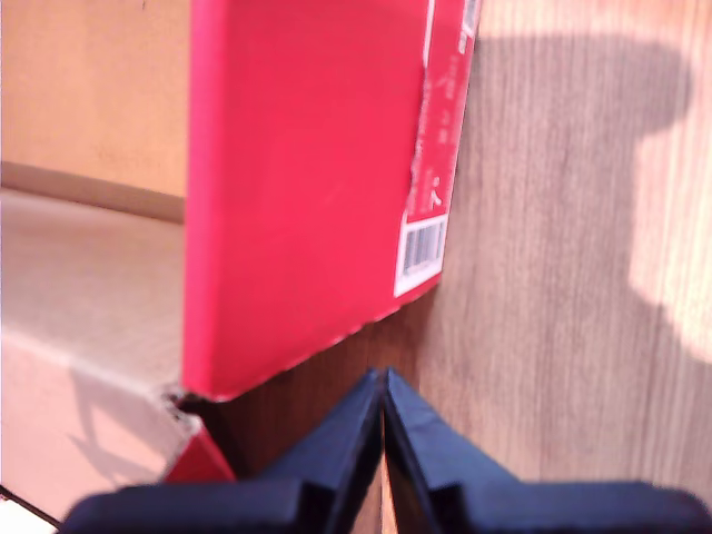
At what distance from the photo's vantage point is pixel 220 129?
65 millimetres

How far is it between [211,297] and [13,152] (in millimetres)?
278

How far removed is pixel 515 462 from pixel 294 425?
0.299ft

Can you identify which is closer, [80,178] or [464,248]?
[464,248]

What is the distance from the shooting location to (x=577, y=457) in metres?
0.162

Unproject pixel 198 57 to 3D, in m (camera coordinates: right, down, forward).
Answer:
(-0.021, -0.027, 0.062)

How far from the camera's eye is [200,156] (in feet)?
0.213

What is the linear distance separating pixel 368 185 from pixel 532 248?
0.249ft

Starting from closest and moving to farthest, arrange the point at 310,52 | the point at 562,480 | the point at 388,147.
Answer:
the point at 310,52 < the point at 388,147 < the point at 562,480

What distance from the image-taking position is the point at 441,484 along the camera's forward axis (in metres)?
0.077

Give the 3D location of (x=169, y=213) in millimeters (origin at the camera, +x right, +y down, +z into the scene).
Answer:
(-90, -29, 228)

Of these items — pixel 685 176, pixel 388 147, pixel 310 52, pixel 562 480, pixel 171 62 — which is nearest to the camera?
pixel 310 52

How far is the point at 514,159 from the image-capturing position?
0.520ft

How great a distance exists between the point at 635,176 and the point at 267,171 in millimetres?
116

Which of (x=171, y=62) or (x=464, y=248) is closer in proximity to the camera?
(x=464, y=248)

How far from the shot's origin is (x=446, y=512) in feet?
0.208

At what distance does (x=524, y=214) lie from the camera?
6.27 inches

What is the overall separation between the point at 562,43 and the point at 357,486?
0.134 metres

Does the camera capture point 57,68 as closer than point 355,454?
No

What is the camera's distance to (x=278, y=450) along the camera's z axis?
218 millimetres

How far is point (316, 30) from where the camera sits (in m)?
0.078

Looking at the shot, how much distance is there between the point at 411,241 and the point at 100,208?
183 millimetres

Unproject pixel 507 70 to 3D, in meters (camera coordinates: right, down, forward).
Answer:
(0.043, -0.064, 0.156)
